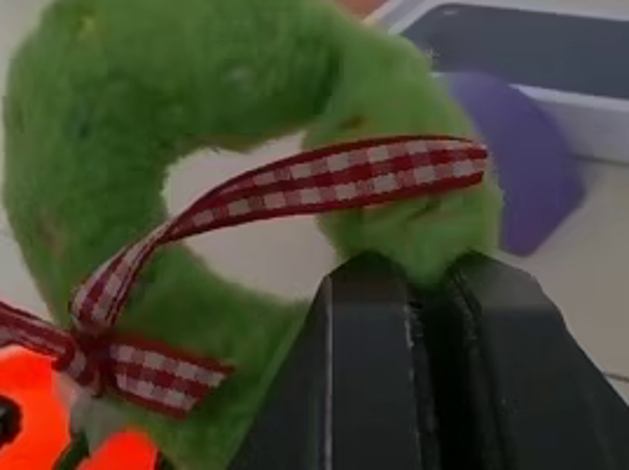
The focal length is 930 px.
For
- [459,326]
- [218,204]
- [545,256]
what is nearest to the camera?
[459,326]

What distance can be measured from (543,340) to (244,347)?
1.61 inches

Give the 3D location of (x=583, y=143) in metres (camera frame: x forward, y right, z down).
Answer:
(0.398, 0.117, -0.040)

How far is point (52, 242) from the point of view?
113mm

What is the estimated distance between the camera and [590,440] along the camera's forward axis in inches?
2.60

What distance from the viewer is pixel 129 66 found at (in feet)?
0.362

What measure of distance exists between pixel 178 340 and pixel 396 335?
0.128 feet

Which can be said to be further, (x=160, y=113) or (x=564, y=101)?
(x=564, y=101)

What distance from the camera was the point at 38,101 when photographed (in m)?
0.112

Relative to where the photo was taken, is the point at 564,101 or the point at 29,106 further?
the point at 564,101

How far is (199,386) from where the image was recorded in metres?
0.104

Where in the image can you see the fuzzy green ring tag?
(178, 139)

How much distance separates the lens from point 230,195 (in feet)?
0.341

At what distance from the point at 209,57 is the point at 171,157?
0.050 ft

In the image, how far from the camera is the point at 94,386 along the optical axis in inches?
4.24

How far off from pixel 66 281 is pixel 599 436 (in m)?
0.069

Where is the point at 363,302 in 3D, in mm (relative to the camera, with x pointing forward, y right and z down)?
(83, 4, 6)

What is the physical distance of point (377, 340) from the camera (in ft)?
0.245
